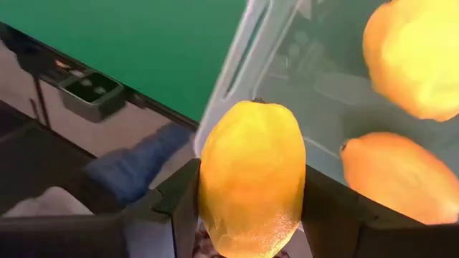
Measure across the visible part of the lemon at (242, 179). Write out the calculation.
Real span ≈ 4.1 cm
Edges: (199, 177), (304, 182)
Span in pixels = √((304 - 199)² + (182 - 177)²) = 105 px
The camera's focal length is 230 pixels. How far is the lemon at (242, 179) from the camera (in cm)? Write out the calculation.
Depth = focal length · real span / span in pixels = 230 · 4.1 / 105 = 9.0 cm
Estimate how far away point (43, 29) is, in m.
0.255
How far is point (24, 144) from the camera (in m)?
1.897
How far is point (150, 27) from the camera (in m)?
0.205
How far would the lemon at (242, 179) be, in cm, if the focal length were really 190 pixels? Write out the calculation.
Depth = focal length · real span / span in pixels = 190 · 4.1 / 105 = 7.4 cm
